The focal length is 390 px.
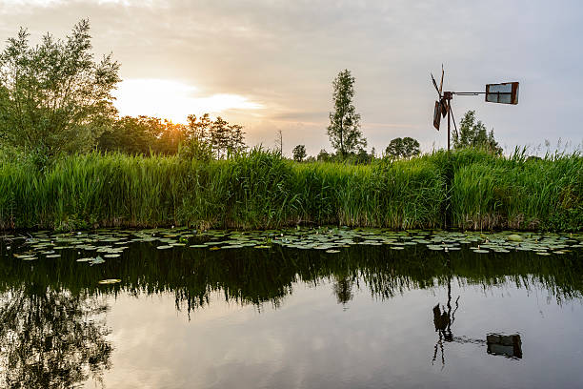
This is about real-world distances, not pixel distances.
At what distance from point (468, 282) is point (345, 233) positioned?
3571mm

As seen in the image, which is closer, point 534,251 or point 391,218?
point 534,251

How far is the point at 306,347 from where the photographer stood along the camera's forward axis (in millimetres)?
3238

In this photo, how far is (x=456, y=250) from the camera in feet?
23.2

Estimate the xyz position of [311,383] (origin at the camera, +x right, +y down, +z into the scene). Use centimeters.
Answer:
(14, 130, 265)

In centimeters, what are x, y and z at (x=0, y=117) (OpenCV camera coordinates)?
(-1579, -416, 2091)

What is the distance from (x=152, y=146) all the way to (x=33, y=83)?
133ft

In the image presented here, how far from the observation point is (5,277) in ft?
17.2

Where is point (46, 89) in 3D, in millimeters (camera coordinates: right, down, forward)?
(-14484, -6216, 22750)

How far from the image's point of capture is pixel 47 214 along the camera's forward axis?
924cm

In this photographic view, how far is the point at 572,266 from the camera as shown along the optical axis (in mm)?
6043

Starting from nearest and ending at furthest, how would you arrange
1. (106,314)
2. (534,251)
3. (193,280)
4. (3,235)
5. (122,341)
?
(122,341), (106,314), (193,280), (534,251), (3,235)

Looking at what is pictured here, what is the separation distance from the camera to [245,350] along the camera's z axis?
3180 millimetres

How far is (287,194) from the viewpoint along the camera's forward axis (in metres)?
9.38

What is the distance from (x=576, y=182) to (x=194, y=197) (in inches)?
377

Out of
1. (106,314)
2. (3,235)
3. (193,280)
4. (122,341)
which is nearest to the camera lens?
(122,341)

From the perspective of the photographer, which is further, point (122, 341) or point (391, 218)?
point (391, 218)

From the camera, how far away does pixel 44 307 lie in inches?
162

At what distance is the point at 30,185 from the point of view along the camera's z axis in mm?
9141

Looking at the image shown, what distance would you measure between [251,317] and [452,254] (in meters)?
4.35

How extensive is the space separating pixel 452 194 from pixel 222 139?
6831 cm

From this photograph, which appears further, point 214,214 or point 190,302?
point 214,214

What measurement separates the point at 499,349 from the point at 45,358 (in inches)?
144
